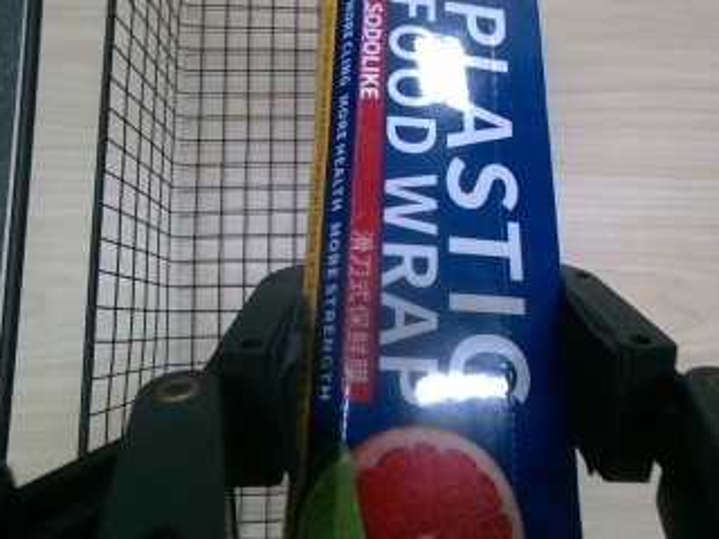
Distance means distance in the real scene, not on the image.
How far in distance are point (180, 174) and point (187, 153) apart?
1.2 centimetres

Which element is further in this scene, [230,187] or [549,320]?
[230,187]

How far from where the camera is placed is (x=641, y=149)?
271mm

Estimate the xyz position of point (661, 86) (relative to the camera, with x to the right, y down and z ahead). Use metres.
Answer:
(0.176, -0.107, 0.275)

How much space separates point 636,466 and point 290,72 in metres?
0.26

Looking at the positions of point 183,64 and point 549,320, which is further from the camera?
point 183,64

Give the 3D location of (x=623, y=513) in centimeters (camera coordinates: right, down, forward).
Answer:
(14.0, 12.9, 25.0)

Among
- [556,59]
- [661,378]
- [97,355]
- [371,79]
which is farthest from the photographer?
[556,59]

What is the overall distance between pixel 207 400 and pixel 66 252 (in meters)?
0.24

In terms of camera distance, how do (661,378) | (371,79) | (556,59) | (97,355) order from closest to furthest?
(661,378), (371,79), (97,355), (556,59)

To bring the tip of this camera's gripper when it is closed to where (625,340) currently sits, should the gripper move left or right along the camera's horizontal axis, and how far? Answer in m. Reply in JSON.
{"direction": "right", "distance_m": 0.026}

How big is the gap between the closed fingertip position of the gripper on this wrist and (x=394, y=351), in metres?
0.03

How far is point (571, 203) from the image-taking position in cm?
26.7

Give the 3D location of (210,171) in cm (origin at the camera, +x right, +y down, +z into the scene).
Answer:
(-8.0, -5.3, 26.6)

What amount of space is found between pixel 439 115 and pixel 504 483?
0.226 ft

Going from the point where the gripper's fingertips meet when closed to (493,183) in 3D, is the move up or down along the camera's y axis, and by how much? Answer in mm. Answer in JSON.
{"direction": "up", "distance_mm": 24}

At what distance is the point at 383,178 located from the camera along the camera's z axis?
0.09m

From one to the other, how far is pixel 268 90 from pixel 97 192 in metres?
0.12

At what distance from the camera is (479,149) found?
9.6 centimetres

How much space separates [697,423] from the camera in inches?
2.39

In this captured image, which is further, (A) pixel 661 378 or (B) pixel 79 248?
(B) pixel 79 248

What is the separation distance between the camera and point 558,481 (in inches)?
3.07

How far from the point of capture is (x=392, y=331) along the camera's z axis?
0.272ft

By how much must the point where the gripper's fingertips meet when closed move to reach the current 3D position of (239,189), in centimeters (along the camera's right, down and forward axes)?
(-7.8, -5.0, 15.2)

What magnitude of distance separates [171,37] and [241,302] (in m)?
0.15

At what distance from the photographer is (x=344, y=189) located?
3.58 inches

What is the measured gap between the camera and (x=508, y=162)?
0.316ft
